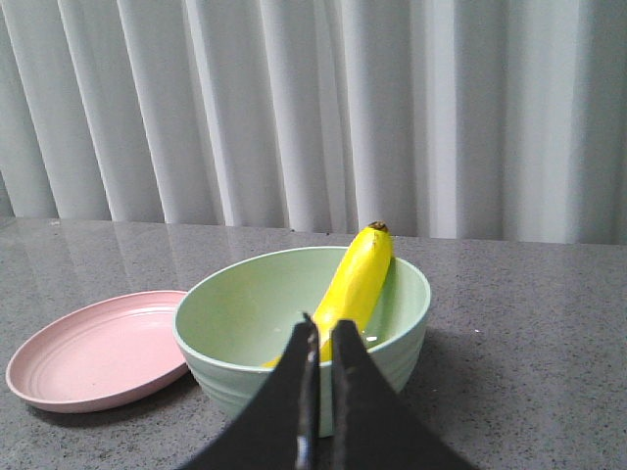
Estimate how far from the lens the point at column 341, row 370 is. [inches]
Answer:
3.5
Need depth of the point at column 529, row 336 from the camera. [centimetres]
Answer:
45.6
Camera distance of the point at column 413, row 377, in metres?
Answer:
0.415
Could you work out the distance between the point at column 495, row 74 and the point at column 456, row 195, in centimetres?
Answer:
17.0
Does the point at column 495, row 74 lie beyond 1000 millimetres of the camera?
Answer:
No
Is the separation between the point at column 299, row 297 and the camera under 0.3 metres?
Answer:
No
